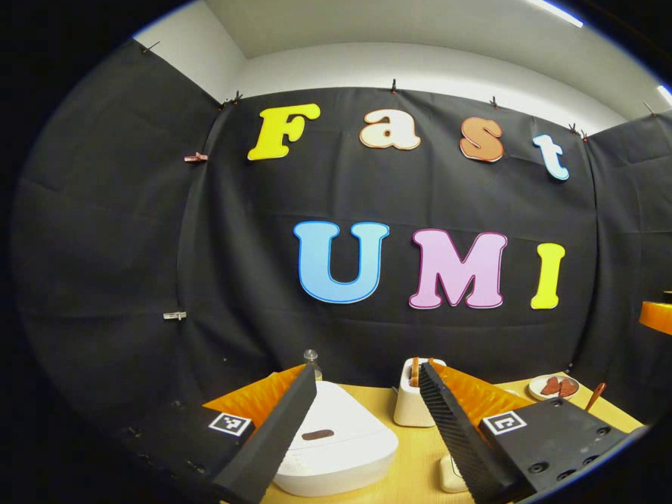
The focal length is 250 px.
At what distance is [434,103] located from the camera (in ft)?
2.587

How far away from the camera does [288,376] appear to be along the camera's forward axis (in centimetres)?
12.1

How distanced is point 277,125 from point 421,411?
124.3 centimetres

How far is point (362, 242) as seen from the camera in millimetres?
804

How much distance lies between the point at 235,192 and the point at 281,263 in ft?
1.274

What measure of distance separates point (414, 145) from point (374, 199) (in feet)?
0.974

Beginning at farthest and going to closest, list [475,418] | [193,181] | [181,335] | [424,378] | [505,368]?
[193,181] → [181,335] → [505,368] → [424,378] → [475,418]

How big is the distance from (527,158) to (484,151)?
220 millimetres

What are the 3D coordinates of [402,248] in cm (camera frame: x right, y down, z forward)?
(22.0, -1.2, 78.0)

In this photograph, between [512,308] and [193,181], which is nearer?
[512,308]

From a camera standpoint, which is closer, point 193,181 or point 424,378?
point 424,378

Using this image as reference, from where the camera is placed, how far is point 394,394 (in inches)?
26.20

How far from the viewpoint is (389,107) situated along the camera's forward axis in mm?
824

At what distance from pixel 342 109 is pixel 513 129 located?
763 millimetres

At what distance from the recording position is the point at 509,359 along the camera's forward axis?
2.196 ft

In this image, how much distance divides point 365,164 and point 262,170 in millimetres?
405

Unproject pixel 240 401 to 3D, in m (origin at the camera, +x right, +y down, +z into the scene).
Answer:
(-0.048, 0.079, 0.087)

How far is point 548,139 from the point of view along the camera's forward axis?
0.647 metres

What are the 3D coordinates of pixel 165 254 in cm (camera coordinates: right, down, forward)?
(-67.9, 0.7, 78.2)

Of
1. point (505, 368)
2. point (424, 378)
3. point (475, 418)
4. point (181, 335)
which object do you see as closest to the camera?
point (475, 418)

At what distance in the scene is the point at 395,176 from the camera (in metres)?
0.802

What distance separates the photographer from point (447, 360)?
71.9cm
